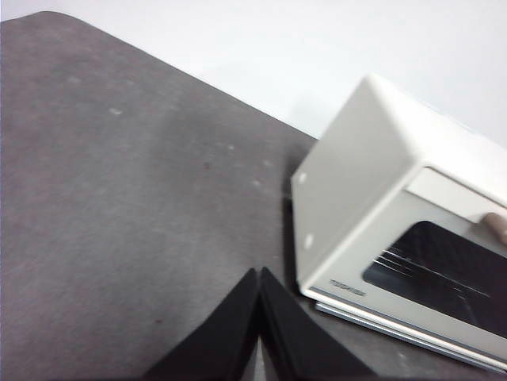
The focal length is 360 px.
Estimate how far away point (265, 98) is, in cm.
73.2
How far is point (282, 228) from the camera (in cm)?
47.7
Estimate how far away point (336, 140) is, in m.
0.426
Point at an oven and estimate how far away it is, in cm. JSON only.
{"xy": [372, 206], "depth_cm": 29.9}
